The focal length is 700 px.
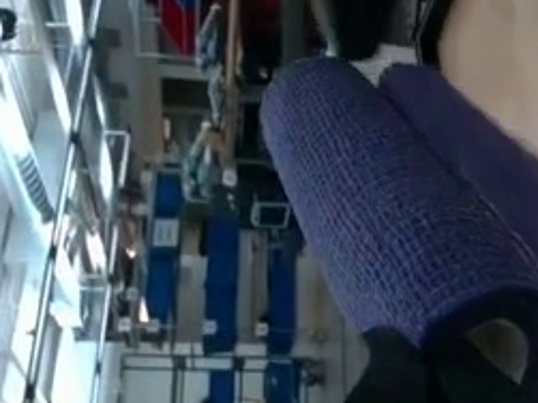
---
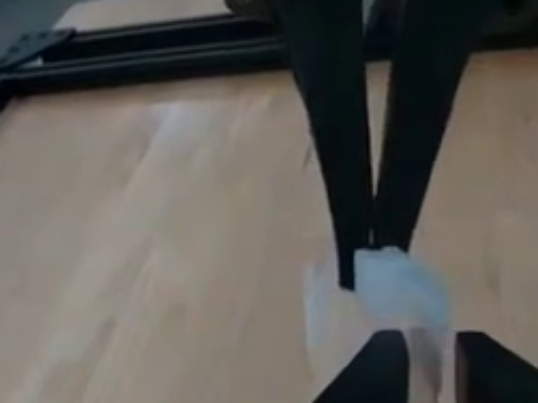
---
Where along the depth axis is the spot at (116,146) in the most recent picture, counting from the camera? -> 1.8 feet
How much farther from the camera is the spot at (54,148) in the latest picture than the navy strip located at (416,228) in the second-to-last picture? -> 1.5 feet
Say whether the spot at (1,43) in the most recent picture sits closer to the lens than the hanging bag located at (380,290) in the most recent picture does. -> no
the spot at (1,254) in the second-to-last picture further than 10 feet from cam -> yes
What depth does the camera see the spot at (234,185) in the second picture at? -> 1.6 feet
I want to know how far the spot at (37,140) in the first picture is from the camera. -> 19.1 feet
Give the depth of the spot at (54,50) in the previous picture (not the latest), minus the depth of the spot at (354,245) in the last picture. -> 18.6 feet
